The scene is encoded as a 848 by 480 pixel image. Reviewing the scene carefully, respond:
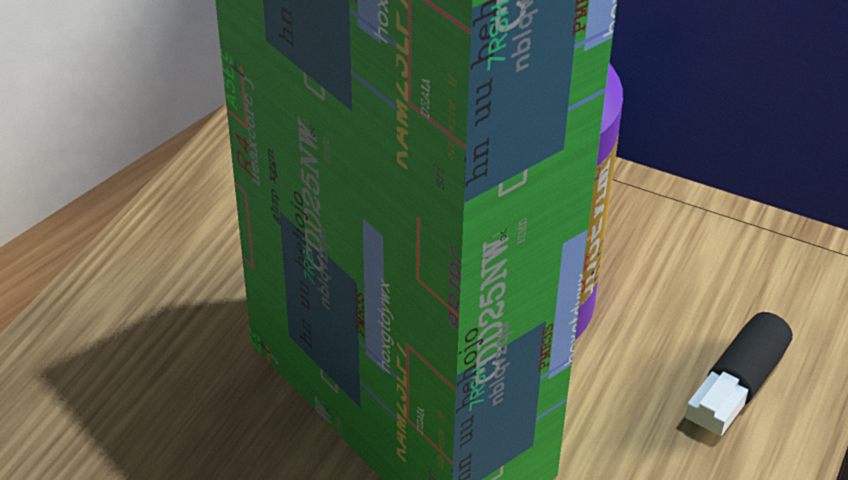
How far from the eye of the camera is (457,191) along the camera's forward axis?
29.8cm

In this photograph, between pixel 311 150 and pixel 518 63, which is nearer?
pixel 518 63

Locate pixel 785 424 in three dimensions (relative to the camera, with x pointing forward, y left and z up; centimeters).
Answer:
(41.7, -10.5, -5.3)

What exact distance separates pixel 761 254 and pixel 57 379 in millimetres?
225

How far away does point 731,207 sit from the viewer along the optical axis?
48.4cm

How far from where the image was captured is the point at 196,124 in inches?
40.43

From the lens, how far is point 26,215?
93.9 cm

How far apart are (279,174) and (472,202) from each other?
0.081 meters

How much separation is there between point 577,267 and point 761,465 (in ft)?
0.338

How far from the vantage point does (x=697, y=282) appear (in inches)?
18.07

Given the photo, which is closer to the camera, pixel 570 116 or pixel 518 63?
pixel 518 63

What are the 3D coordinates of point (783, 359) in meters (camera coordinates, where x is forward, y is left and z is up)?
(0.435, -0.109, -0.036)

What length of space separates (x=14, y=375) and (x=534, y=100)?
8.18 inches

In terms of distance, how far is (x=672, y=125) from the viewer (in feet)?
2.801

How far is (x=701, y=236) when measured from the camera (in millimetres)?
474

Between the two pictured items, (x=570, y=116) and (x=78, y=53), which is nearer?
(x=570, y=116)

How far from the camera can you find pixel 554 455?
393 mm
